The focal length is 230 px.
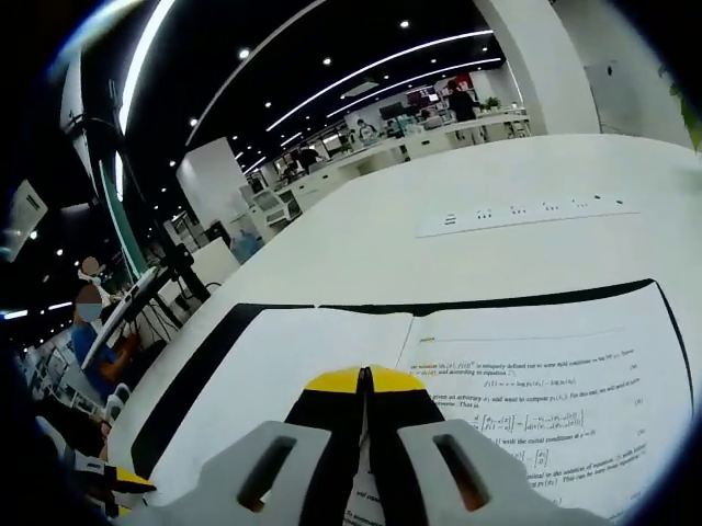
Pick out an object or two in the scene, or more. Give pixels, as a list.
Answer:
- printed page (548, 374)

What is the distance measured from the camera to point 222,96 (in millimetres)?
2420

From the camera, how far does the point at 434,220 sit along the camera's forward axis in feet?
0.89

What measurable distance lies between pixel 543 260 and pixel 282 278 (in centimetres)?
31.6

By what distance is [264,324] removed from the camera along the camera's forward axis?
231 millimetres

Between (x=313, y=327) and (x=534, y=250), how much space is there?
197mm

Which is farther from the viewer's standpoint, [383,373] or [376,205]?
[376,205]

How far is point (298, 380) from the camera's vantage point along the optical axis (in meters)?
0.14

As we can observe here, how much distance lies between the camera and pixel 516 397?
0.235 feet

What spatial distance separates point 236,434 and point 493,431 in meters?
0.16

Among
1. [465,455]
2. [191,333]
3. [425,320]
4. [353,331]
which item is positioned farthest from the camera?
[191,333]

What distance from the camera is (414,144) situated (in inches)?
72.93

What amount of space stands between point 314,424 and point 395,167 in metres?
0.81

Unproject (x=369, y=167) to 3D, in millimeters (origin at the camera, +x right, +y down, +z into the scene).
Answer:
(117, -1385, 2934)

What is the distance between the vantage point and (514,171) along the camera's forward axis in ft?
1.01

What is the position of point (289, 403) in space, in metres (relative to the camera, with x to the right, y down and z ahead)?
(-0.046, 0.087, 0.125)

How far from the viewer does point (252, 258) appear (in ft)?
1.73

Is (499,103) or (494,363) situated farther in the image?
(499,103)
